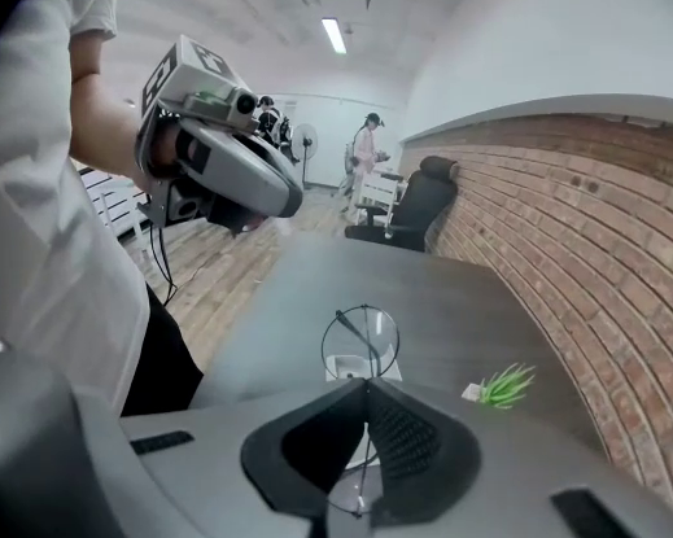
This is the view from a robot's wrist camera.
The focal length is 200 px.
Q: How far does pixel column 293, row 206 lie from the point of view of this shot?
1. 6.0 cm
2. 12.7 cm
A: 2
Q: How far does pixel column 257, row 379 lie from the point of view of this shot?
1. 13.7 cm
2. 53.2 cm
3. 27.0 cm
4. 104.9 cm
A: 3
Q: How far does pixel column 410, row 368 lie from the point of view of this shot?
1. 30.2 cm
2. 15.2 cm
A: 1
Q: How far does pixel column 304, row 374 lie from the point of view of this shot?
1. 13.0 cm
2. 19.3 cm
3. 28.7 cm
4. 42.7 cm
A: 3
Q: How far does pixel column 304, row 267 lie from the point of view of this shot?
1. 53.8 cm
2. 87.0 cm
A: 1
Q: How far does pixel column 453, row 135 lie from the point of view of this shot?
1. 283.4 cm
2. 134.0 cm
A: 2
